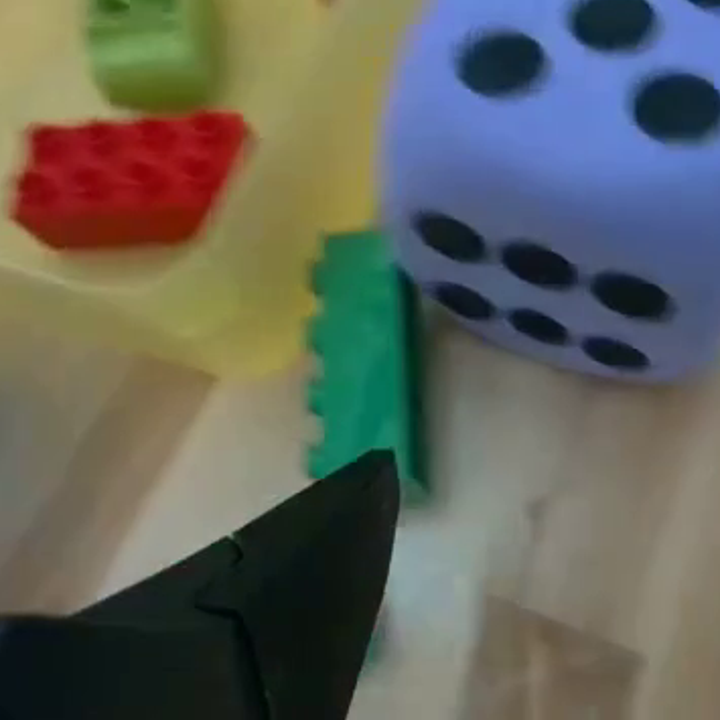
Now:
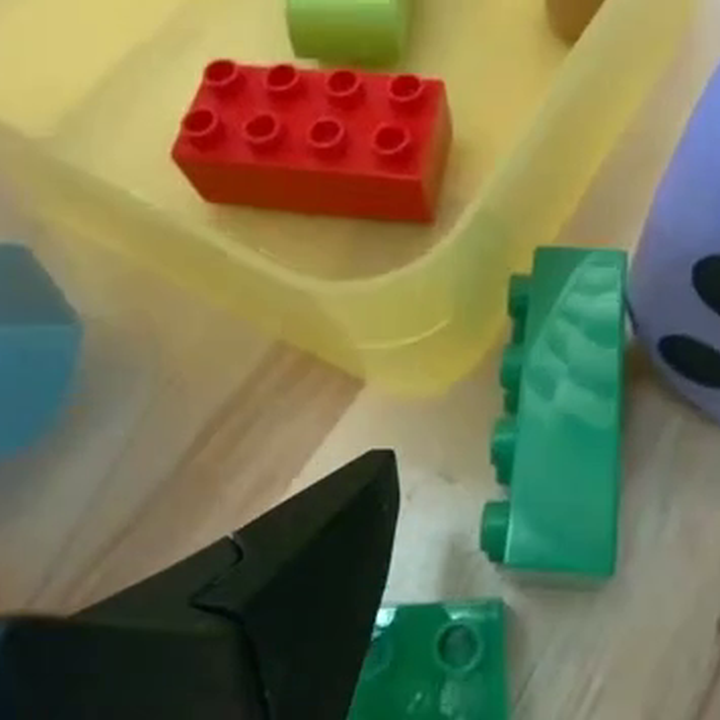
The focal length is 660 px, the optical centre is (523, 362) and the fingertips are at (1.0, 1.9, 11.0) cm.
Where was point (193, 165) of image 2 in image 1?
[32, 221]
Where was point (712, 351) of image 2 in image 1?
[469, 291]
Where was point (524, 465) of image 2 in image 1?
[343, 412]
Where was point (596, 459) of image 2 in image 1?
[390, 392]
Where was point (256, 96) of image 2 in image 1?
[77, 153]
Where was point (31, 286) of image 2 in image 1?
out of view
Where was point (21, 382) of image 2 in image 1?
out of view
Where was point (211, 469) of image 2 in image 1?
[93, 475]
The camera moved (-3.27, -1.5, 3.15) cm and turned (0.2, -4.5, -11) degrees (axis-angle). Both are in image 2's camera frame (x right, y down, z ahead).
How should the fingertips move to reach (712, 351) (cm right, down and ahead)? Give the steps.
Same point in image 1: (469, 291)
Lens distortion: small
Corrected for the turn = (469, 291) rotated by (-0.2, 4.5, 11) degrees = (535, 289)
Parallax in x = 535 − 712 = -177 px
Pixels from centre = 535 − 523 = 12 px
Depth = (focal length × move right − pixels from centre × move ahead) / parallax = (660 × (-3.27) − 12 × 3.15) / (-177) = (-2158.2 − 37.8) / (-177) = -2196 / (-177) = 12.4 cm
Right of the camera = (x − centre x) × depth / focal length = (712 − 523) × 12.4 / 660 = 3.6 cm
Down from the camera = (y − centre y) × depth / focal length = (351 − 362) × 12.4 / 660 = -0.2 cm
Offset = (right, down, depth) − fingertips = (3.6, -0.2, 12.4) − (1.0, 1.9, 11.0) = (2.6, -2.1, 1.4) cm
Between the fingers? no
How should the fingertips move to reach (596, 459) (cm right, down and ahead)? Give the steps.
Same point in image 1: (390, 392)
Lens distortion: small
Corrected for the turn = (390, 392) rotated by (-0.2, 4.5, 11) degrees = (439, 373)
Parallax in x = 439 − 596 = -157 px
Pixels from centre = 439 − 523 = -84 px
Depth = (focal length × move right − pixels from centre × move ahead) / parallax = (660 × (-3.27) − (-84) × 3.15) / (-157) = (-2158.2 − (-264.6)) / (-157) = -1893.6 / (-157) = 12.1 cm
Right of the camera = (x − centre x) × depth / focal length = (596 − 523) × 12.1 / 660 = 1.3 cm
Down from the camera = (y − centre y) × depth / focal length = (459 − 362) × 12.1 / 660 = 1.8 cm
Offset = (right, down, depth) − fingertips = (1.3, 1.8, 12.1) − (1.0, 1.9, 11.0) = (0.3, -0.1, 1.1) cm
Between the fingers? maybe
